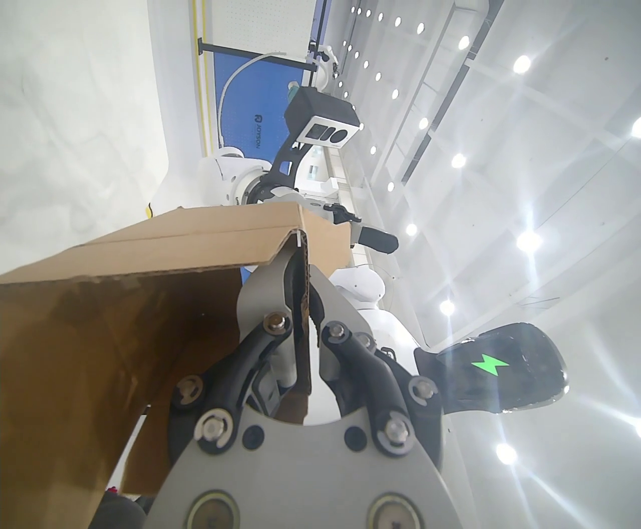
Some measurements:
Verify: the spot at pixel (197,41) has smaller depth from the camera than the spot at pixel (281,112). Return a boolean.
true
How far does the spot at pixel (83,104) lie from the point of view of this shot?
roughly 1 ft
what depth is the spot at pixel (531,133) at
roughly 10 ft
